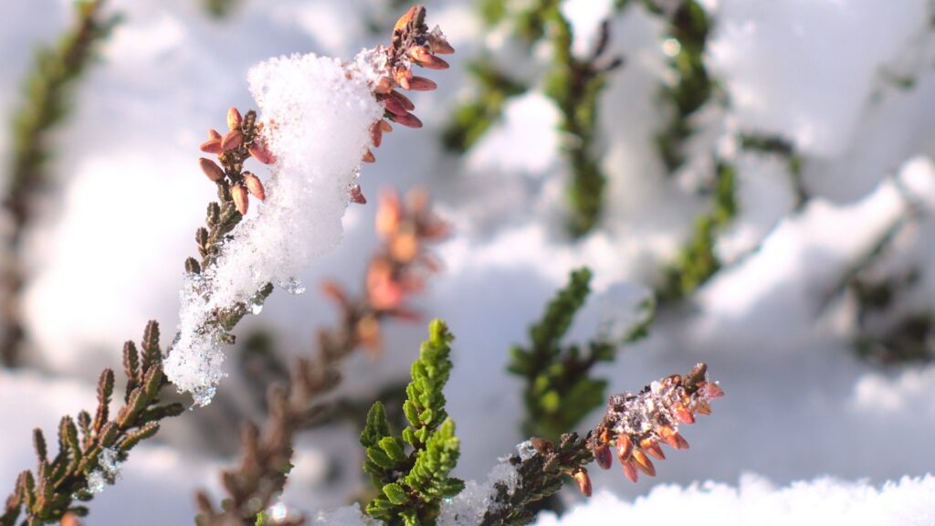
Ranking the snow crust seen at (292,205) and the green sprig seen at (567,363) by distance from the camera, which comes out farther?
The green sprig
